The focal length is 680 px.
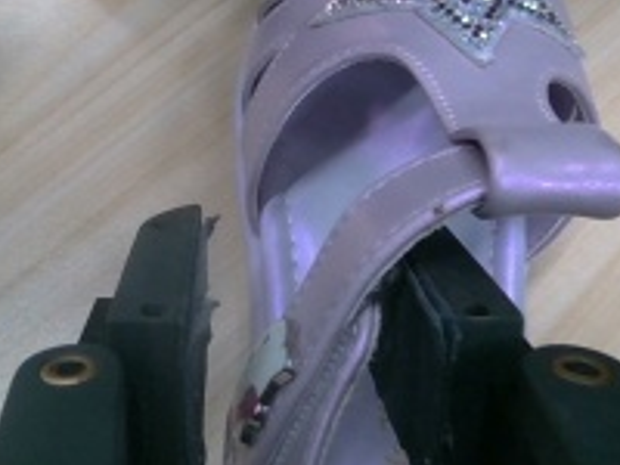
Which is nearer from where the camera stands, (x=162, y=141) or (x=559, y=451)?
(x=559, y=451)

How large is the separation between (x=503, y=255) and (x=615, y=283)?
3.07 inches

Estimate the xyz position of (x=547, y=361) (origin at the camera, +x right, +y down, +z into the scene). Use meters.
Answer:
(0.024, 0.013, 0.074)

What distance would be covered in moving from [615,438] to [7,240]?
125 millimetres

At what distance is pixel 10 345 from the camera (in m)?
0.135

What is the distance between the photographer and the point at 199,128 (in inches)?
6.41

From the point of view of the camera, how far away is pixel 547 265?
0.163m

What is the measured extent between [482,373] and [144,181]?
101 mm

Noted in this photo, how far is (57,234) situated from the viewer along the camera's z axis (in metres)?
0.146

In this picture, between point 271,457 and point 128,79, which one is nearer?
point 271,457

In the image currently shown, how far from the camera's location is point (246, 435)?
0.084 m

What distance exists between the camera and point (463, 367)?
0.076m

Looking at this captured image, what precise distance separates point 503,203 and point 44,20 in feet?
0.452

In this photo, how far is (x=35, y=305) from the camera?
14.0cm

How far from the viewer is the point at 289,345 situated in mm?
87

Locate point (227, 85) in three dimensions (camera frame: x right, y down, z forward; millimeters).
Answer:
(-21, -37, 169)

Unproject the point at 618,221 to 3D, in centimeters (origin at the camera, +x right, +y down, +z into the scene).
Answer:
(7.3, -0.3, 17.0)

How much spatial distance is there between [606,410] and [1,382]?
0.369 ft

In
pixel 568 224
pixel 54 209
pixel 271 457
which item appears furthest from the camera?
pixel 568 224

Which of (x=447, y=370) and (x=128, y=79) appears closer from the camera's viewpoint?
(x=447, y=370)

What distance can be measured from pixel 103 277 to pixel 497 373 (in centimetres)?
9.4

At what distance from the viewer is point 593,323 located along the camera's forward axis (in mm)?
158

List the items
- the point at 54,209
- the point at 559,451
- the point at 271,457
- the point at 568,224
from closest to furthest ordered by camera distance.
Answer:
the point at 559,451 < the point at 271,457 < the point at 54,209 < the point at 568,224
